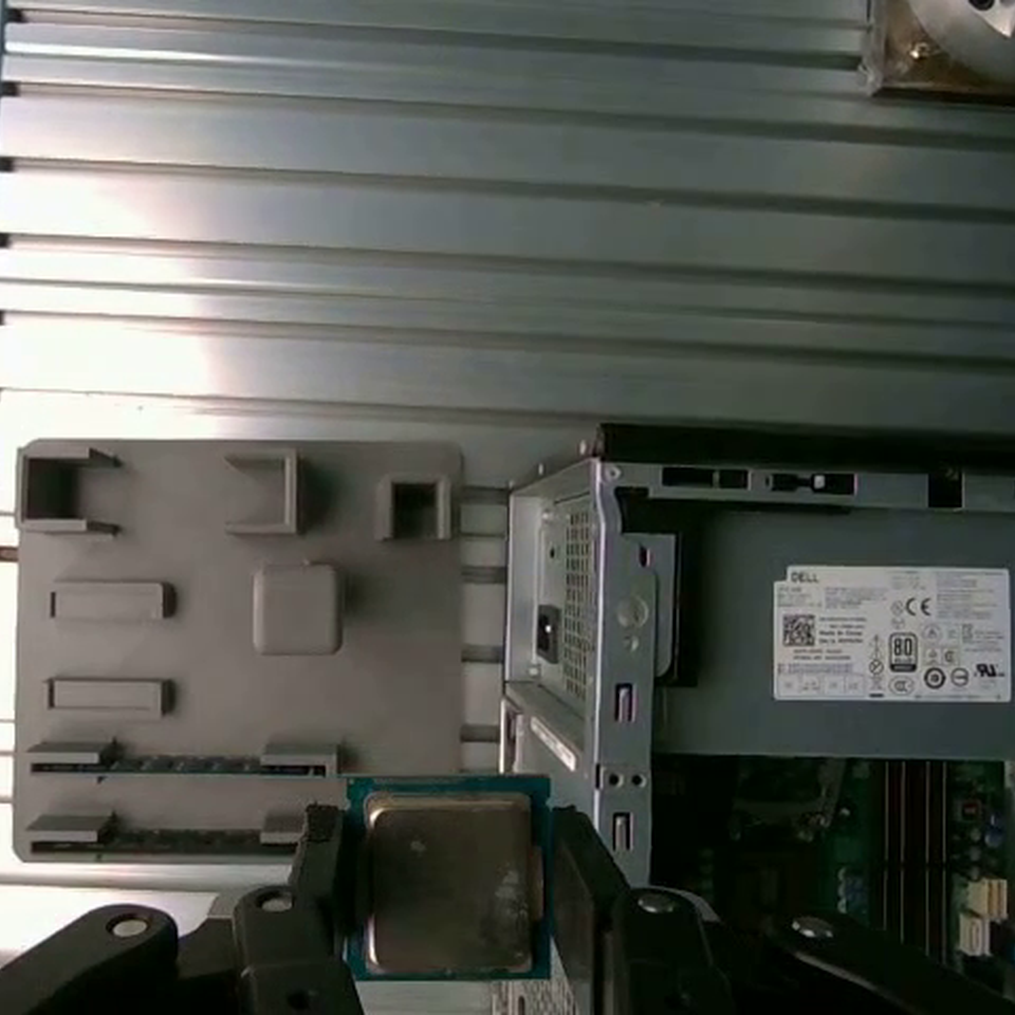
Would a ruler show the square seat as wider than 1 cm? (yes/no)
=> Yes.
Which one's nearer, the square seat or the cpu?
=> The cpu.
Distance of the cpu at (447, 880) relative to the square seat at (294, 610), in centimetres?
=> 13.6 cm.
